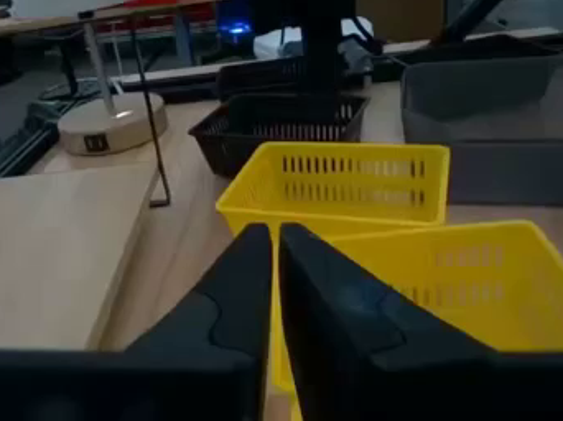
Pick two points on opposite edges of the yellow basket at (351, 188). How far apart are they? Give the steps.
True span ≈ 17.5 cm
Opposite edges: (229, 223), (448, 153)
Apparent span = √((448 - 229)² + (223 - 153)²) = 230 px
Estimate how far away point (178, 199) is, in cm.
52.1
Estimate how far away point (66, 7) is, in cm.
60.3
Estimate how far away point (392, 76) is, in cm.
74.5
